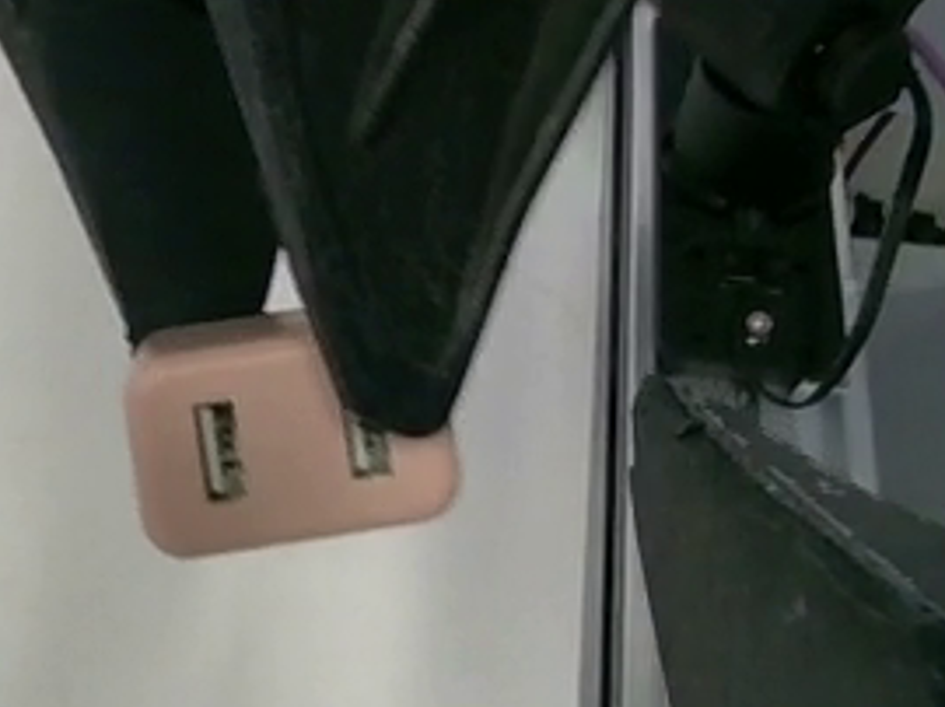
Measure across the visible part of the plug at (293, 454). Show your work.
Actual size ≈ 2.8 cm
Edges: (272, 318), (307, 539)
Size in the image = sqrt((307 - 272)^2 + (539 - 318)^2) = 224 px
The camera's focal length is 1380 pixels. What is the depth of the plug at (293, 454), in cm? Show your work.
Depth = focal length * actual size / size in the image = 1380 * 2.8 / 224 = 17.2 cm
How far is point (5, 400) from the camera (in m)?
0.508
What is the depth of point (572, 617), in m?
0.456
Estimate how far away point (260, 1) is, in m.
0.150
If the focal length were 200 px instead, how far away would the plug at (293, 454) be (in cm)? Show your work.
Depth = focal length * actual size / size in the image = 200 * 2.8 / 224 = 2.5 cm
